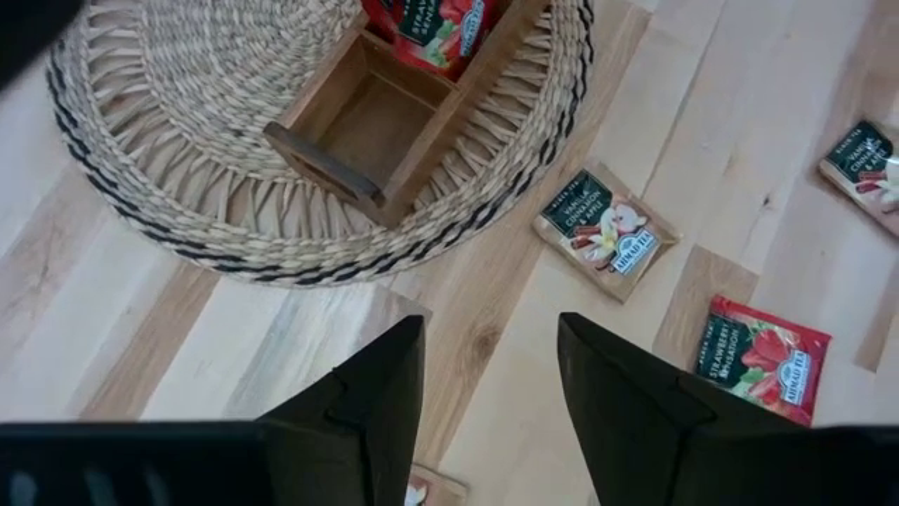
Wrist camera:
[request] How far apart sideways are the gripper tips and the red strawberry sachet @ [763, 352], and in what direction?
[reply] 183 mm right.
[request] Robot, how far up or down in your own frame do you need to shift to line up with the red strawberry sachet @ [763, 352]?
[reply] 96 mm down.
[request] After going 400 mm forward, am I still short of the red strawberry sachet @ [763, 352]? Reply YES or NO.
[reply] NO.
